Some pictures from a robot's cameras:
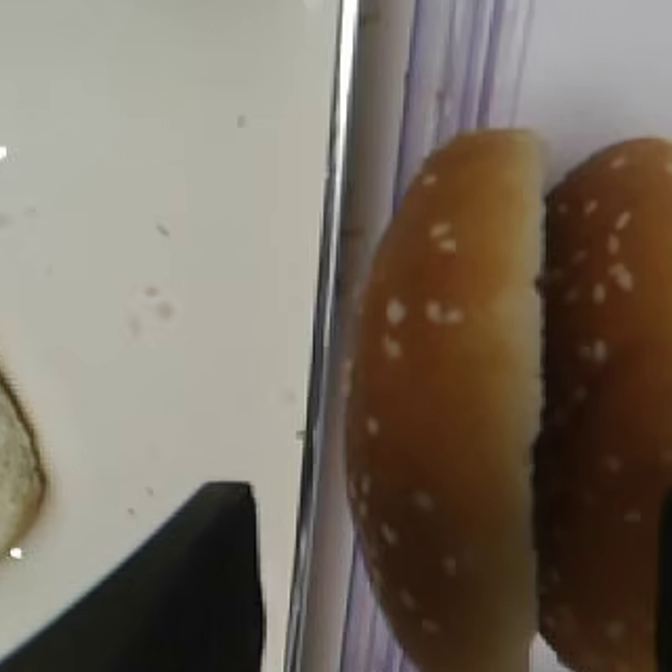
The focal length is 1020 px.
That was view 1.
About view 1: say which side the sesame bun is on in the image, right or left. Right
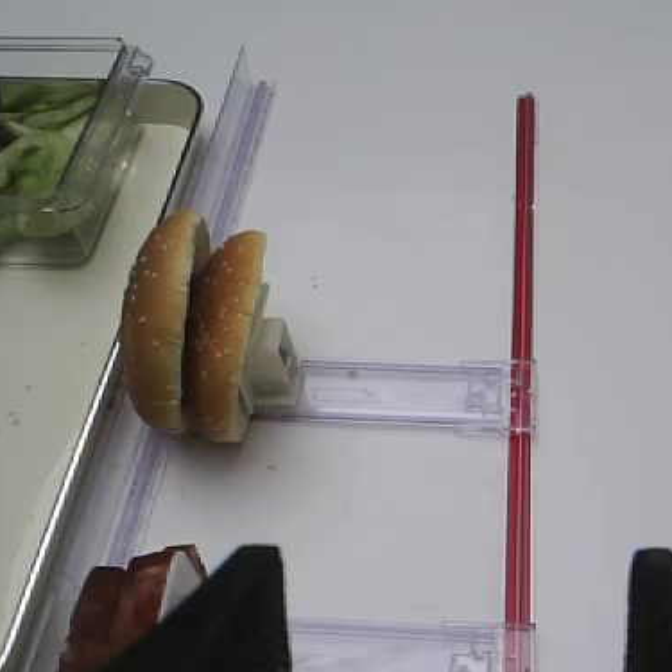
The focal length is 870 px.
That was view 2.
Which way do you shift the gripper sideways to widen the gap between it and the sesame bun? Right
